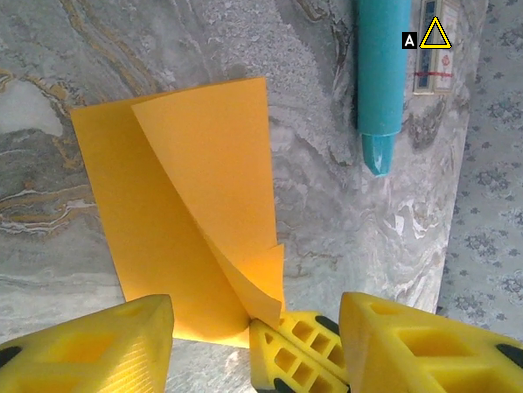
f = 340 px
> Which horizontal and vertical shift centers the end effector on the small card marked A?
right by 172 mm, then up by 62 mm
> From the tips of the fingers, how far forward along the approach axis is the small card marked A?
roughly 287 mm
